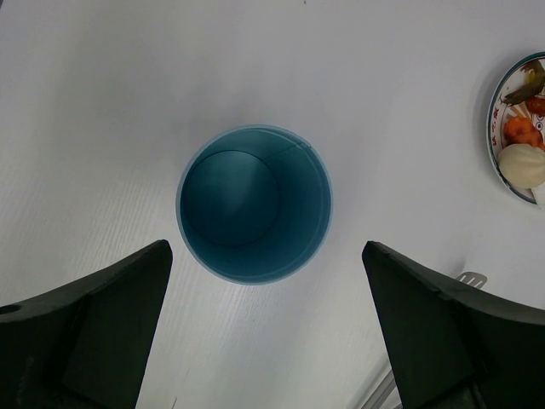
camera to the lunch box located at column 255, row 213 longer than camera to the spot at pixel column 446, row 359? (Y/N)
=> Y
